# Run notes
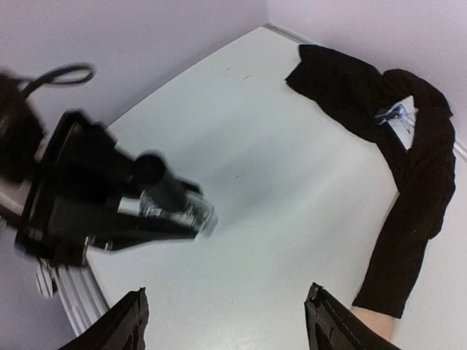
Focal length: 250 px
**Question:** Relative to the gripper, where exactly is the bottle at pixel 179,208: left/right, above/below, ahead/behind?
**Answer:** 2.6 cm to the left; 1.9 cm up; 4.1 cm forward

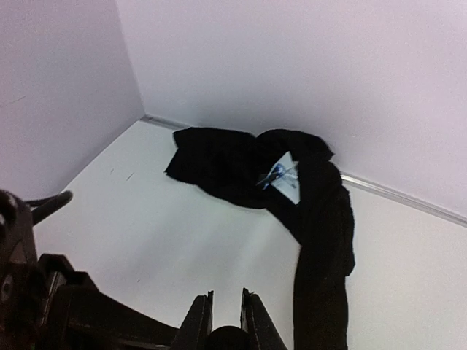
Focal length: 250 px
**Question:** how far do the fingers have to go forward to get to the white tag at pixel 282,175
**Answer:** 36.0 cm

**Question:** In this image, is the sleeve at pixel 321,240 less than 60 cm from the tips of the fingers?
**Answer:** yep

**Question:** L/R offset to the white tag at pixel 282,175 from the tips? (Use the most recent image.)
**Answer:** 10.1 cm to the right

